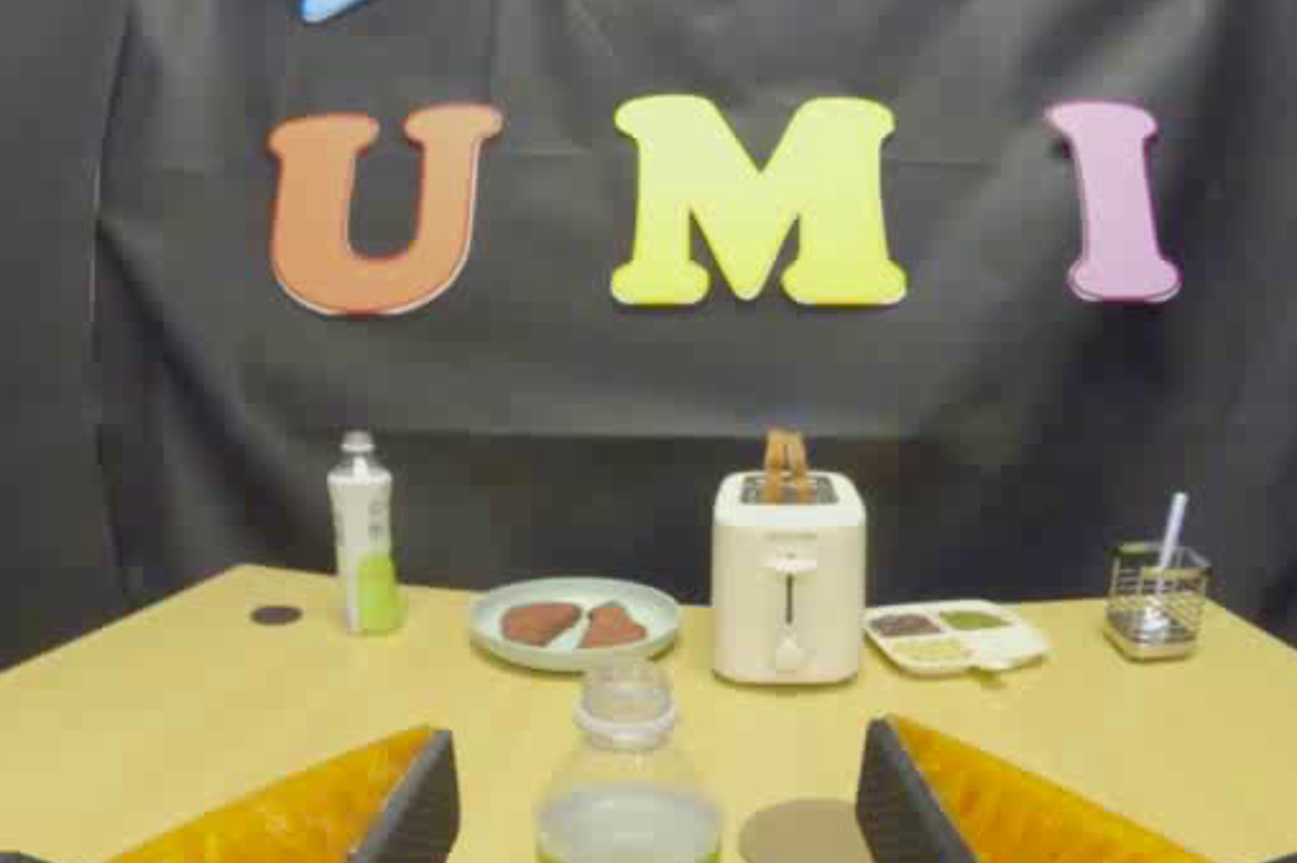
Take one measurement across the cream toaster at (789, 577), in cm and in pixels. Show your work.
Physical size: about 11.2 cm
Edge pixels: (714, 575), (864, 580)
Size in pixels = sqrt((864 - 714)^2 + (580 - 575)^2) = 150 px
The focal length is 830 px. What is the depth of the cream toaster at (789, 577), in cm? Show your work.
Depth = focal length * physical size / size in pixels = 830 * 11.2 / 150 = 62.0 cm
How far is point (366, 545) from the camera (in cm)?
66.2
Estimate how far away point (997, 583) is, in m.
0.900
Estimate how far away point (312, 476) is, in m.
0.891
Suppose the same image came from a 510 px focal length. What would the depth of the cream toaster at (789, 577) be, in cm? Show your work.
Depth = focal length * physical size / size in pixels = 510 * 11.2 / 150 = 38.1 cm
